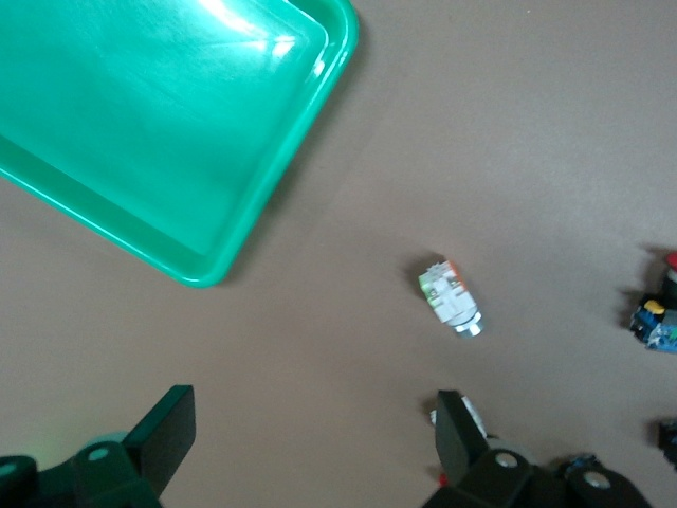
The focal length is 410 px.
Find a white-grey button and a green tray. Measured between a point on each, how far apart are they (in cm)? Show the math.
White-grey button: pixel (450, 295), depth ≈ 32.2 cm
Green tray: pixel (160, 128), depth ≈ 32.8 cm
Offset in the image plane ≈ 26.7 cm
Depth offset = 32.8 − 32.2 = 0.6 cm
Distance = √(offset in the image plane² + depth offset²) = √(26.7² + 0.6²) = 26.7 cm
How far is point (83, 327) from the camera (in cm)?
40.2
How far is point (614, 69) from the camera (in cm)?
29.1
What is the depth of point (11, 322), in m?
0.406
